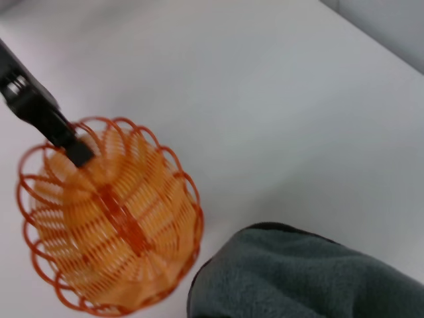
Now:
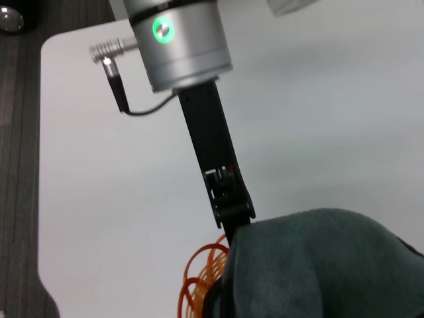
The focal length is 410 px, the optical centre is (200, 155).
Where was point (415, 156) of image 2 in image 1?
[230, 27]
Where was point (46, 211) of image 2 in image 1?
out of view
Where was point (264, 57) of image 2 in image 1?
out of view
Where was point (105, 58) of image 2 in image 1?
out of view
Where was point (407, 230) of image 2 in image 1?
[242, 87]
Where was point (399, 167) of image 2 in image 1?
[221, 42]
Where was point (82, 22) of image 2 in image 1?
out of view
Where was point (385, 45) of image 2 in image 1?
out of view
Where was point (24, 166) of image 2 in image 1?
out of view
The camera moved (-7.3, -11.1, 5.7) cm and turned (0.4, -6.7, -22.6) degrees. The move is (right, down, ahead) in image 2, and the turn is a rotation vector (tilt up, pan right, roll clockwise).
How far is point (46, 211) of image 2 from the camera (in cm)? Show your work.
Match in image 1: out of view, so can't triangulate
Depth ~ 43.6 cm
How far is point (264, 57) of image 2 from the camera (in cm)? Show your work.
Match in image 1: out of view, so can't triangulate
Depth ~ 48.0 cm
